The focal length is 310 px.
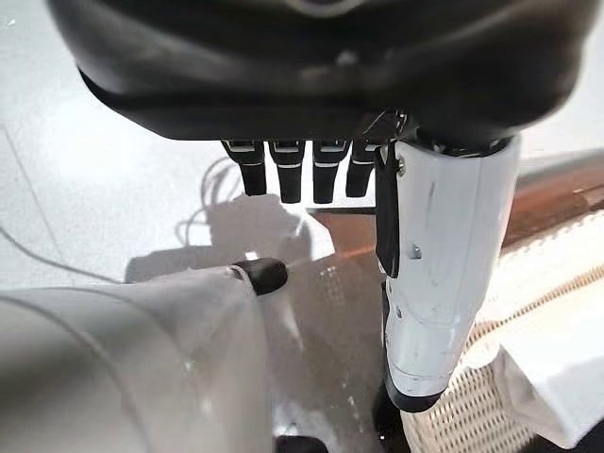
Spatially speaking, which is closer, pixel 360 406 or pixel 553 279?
pixel 553 279

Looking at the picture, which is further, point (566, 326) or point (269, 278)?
point (269, 278)

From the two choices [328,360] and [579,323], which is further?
[328,360]

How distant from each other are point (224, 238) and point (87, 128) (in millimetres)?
280

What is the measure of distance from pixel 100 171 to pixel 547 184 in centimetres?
61.9

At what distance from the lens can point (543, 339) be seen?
0.222 meters

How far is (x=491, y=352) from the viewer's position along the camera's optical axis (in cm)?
21.9

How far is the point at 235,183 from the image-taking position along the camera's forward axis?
538 millimetres

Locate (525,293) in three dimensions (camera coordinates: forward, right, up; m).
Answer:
(0.246, 0.172, -0.057)

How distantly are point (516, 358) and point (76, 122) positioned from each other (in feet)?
2.111

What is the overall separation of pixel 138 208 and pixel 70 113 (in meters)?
0.181

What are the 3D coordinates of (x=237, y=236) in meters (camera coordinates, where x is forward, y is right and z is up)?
(0.542, -0.130, -0.026)

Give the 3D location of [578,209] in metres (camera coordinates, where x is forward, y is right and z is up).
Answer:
(0.301, 0.264, 0.013)

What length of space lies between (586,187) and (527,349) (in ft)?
0.696

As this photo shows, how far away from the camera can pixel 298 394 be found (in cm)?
56.6

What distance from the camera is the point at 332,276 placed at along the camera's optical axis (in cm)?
57.1

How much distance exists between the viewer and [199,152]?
52.6 centimetres

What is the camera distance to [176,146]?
520mm

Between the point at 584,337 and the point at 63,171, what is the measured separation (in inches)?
26.63

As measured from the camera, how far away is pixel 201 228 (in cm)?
53.2

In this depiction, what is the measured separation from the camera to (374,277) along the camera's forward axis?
583 mm
